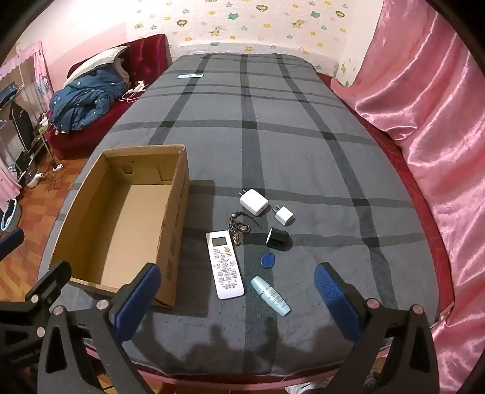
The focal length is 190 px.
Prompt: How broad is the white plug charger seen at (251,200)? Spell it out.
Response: fifty-five millimetres

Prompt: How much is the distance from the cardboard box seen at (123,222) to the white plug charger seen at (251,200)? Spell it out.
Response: two hundred ninety-four millimetres

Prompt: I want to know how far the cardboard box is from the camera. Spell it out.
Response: three hundred sixty-four millimetres

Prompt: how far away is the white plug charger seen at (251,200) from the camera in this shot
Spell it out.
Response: four hundred two millimetres

